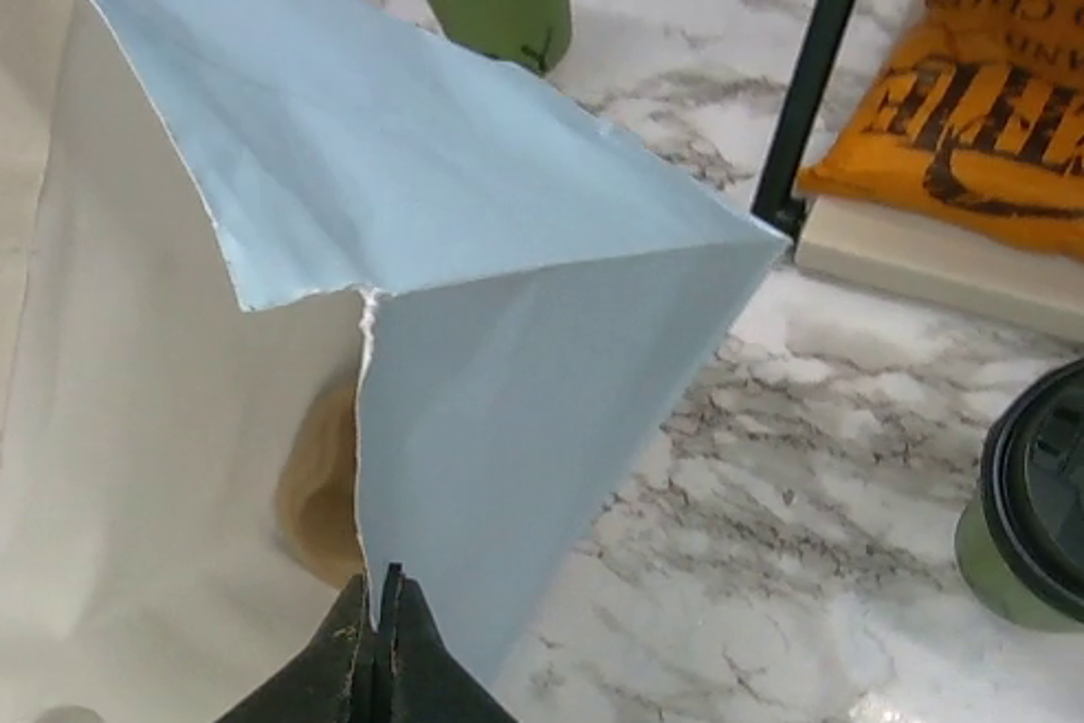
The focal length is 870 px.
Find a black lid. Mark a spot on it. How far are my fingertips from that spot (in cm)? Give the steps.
Where the fingertips would meet: pixel (386, 602), depth ≈ 14.9 cm
Black lid: pixel (1054, 449), depth ≈ 26.0 cm
Forward = object depth - fingertip depth = 26.0 - 14.9 = 11.1 cm
Right of the fingertips ≈ 19.9 cm
Down from the fingertips ≈ -3.1 cm
Total distance = √(forward² + right² + down²) = √(11.1² + 19.9² + (-3.1)²) = 23.0 cm
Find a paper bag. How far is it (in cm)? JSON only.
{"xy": [104, 181], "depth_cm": 19.9}
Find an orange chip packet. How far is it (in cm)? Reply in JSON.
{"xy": [983, 130], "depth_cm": 34.8}
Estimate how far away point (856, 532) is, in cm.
38.5
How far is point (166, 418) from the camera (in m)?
0.227
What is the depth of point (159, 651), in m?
0.228
